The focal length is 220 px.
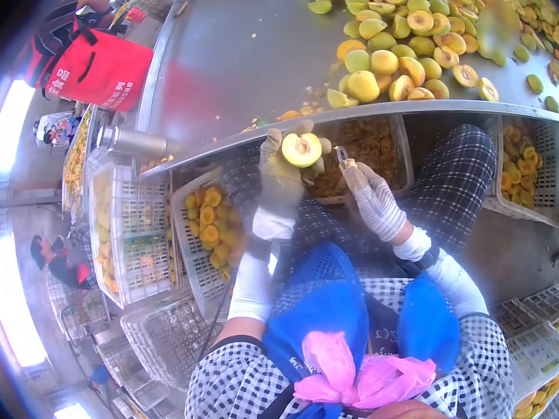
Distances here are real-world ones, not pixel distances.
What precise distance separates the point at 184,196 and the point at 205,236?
18.2 centimetres

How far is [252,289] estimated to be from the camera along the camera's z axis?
1.137 ft

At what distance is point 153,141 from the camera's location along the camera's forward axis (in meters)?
0.619

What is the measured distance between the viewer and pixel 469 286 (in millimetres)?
225

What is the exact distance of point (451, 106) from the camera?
258 mm

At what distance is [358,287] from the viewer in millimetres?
239

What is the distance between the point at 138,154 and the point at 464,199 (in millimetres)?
926

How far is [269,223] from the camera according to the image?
337 millimetres

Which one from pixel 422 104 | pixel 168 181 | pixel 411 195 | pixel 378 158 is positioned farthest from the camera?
pixel 168 181

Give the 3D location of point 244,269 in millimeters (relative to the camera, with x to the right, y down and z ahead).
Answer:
(-62, 103, 359)

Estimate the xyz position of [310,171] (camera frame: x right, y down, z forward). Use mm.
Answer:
(51, -64, 352)

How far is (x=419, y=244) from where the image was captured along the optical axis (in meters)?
0.259

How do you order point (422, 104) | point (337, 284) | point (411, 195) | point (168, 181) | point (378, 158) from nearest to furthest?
1. point (337, 284)
2. point (422, 104)
3. point (411, 195)
4. point (378, 158)
5. point (168, 181)

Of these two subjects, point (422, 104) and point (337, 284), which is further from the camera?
point (422, 104)

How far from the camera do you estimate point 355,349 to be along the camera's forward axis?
6.54 inches

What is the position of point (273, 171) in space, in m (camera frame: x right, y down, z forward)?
(-0.009, -0.055, 0.313)

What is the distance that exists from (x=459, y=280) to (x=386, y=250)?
0.155m

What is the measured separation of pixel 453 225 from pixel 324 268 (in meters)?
0.244

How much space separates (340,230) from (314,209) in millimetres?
72

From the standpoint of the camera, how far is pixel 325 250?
0.986 feet

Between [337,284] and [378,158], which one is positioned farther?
[378,158]

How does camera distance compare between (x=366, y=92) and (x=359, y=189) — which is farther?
(x=366, y=92)

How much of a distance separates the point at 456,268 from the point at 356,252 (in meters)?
0.191
